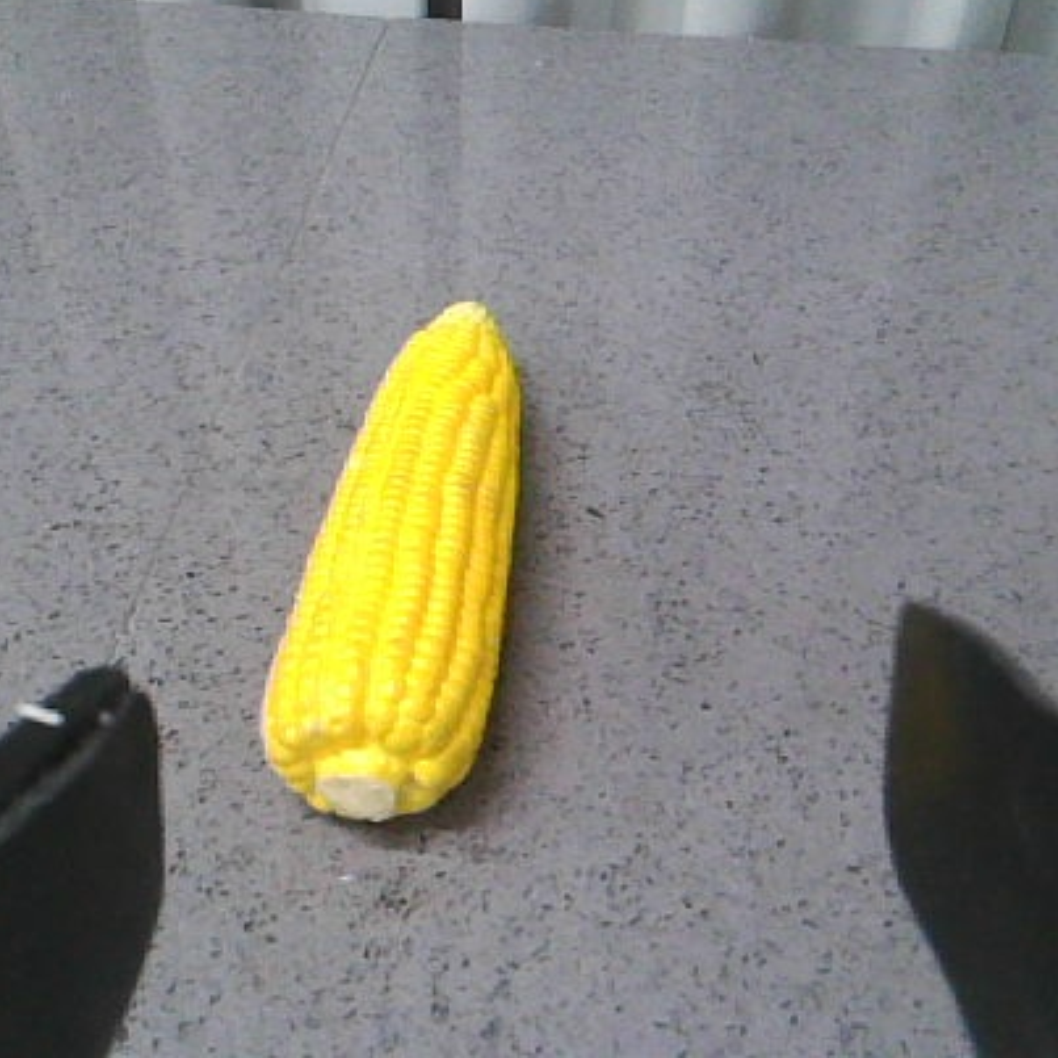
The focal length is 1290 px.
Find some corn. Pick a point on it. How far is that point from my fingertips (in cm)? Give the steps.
Where the fingertips would meet: pixel (539, 752), depth ≈ 11.7 cm
Corn: pixel (384, 676), depth ≈ 27.9 cm
Forward = object depth − fingertip depth = 27.9 − 11.7 = 16.2 cm
Right of the fingertips ≈ -2.9 cm
Down from the fingertips ≈ 2.8 cm
Straight-line distance = √(forward² + right² + down²) = √(16.2² + (-2.9)² + 2.8²) = 16.7 cm
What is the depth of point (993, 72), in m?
0.63
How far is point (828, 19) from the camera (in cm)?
67.8
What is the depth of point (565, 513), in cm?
38.4
